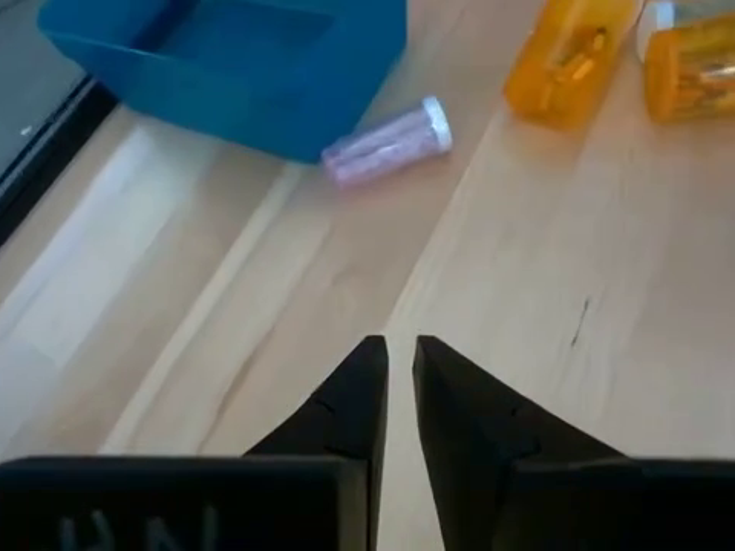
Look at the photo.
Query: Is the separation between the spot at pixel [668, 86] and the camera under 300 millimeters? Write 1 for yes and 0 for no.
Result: 1
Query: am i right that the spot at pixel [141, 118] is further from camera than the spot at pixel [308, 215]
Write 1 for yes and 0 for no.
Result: 1
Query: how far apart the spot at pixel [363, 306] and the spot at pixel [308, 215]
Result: 62 millimeters
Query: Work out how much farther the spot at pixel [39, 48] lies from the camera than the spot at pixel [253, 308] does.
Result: 1637 millimeters
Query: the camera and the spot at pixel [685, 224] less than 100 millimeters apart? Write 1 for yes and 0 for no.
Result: 0
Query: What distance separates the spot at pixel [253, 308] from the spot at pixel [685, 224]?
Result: 196 millimeters
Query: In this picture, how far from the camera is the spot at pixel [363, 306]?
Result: 227 millimeters
